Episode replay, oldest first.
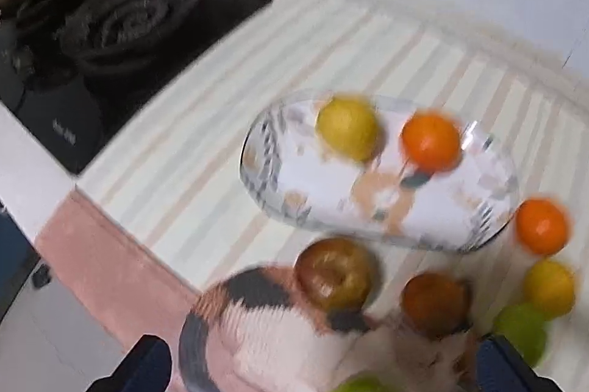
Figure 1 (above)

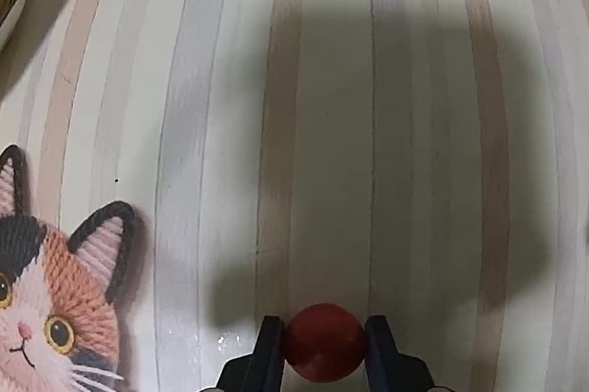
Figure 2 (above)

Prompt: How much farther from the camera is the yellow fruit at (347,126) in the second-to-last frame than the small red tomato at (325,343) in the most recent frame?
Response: 0.227m

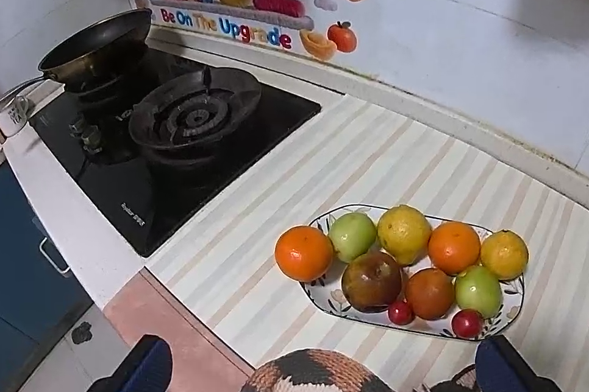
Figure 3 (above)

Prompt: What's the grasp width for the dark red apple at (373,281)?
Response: 0.065m

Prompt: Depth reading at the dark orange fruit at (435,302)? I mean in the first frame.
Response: 0.280m

